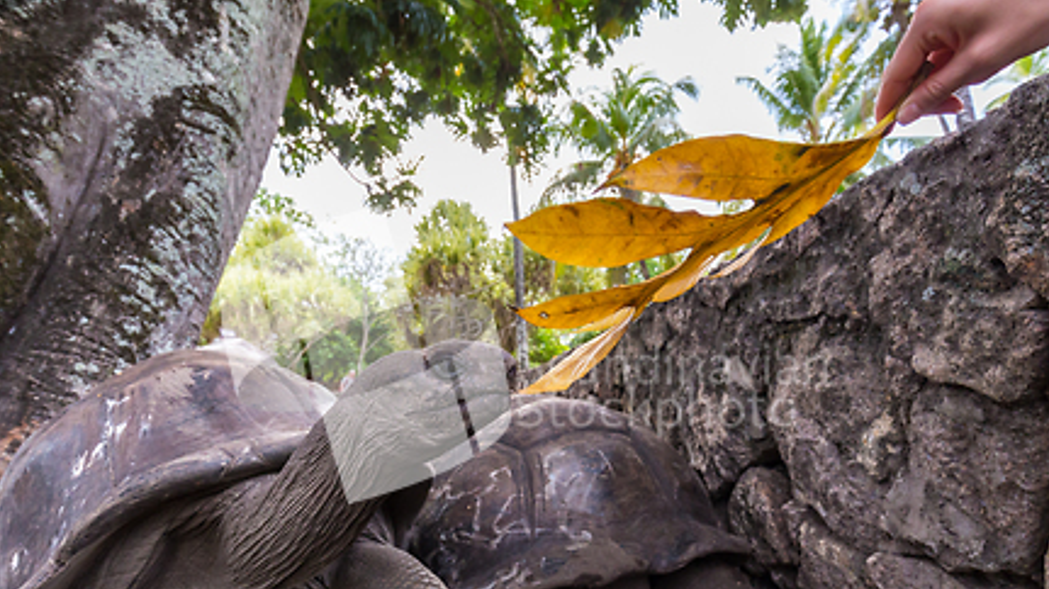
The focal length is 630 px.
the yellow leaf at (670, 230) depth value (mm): 469
